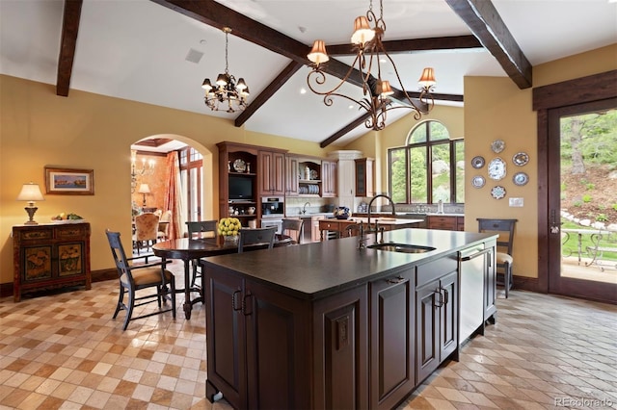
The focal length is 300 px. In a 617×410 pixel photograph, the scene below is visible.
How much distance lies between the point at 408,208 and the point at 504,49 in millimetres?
4954

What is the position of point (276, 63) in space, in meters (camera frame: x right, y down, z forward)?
(-0.54, -2.40, 5.12)

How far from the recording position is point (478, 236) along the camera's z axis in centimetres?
293

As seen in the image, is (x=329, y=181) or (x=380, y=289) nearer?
(x=380, y=289)

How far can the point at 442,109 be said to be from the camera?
7.20 meters

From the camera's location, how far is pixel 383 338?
159 centimetres

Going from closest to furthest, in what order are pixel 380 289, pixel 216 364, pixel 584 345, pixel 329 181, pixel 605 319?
pixel 380 289
pixel 216 364
pixel 584 345
pixel 605 319
pixel 329 181

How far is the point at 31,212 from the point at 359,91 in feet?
19.6

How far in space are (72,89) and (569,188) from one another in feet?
23.2

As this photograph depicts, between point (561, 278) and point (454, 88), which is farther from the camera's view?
point (454, 88)

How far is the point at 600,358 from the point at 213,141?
6181 millimetres

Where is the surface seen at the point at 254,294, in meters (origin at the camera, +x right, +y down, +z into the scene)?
(-0.27, 0.45, 1.51)

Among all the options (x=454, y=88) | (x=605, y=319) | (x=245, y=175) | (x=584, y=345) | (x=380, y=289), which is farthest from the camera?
(x=245, y=175)

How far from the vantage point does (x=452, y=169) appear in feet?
23.4

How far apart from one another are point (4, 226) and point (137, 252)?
3.62 metres

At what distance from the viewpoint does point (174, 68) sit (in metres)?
4.71

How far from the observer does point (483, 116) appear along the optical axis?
4551 millimetres

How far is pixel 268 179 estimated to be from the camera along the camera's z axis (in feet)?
22.2

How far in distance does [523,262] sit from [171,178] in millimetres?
8601

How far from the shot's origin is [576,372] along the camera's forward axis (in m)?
2.20

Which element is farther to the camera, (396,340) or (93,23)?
(93,23)

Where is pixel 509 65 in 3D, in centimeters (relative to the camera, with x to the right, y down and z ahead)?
(236, -164, 358)

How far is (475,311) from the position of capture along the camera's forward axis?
2621 mm
